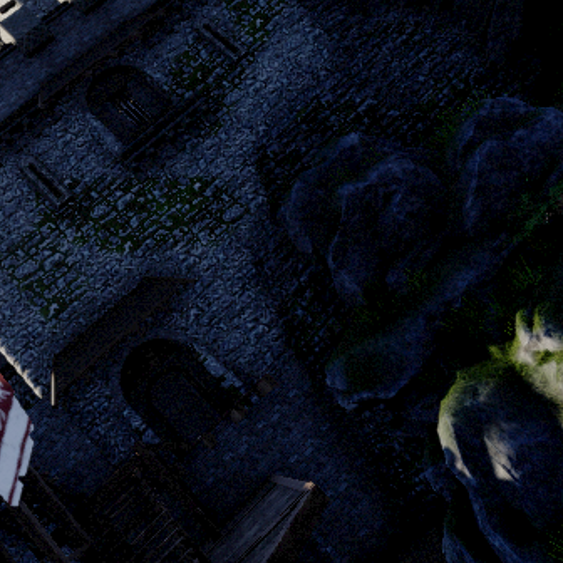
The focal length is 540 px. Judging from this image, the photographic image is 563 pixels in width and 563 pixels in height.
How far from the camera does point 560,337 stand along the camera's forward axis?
1148cm

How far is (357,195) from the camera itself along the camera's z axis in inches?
660

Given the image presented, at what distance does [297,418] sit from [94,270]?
880cm

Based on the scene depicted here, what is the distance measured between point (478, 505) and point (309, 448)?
24.9 ft

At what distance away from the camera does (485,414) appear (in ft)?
37.8

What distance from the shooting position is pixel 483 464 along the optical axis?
1113 cm

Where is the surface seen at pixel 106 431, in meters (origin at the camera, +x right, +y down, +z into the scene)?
(-5.86, 5.02, 16.97)

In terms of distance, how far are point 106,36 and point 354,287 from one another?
571 inches

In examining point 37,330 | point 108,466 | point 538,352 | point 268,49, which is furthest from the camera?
point 268,49

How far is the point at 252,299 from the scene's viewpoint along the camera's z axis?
1920 cm

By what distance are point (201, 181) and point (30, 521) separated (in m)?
14.2

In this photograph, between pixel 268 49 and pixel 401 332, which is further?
pixel 268 49

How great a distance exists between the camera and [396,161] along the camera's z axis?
17039 millimetres

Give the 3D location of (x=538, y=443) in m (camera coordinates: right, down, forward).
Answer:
(4.63, 3.03, 10.92)

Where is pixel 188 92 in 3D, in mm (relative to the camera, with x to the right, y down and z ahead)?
(-3826, -7528, 21524)

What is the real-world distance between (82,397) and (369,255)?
10354mm

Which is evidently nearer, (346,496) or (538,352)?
(538,352)

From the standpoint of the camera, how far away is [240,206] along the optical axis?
66.5 feet

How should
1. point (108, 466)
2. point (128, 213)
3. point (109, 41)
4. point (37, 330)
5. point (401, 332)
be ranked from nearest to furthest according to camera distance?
point (401, 332) < point (108, 466) < point (37, 330) < point (128, 213) < point (109, 41)

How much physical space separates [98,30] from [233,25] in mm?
5603

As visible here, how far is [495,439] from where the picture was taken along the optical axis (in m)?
11.2

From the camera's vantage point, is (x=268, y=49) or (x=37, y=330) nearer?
(x=37, y=330)

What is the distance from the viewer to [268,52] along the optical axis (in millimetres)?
22615
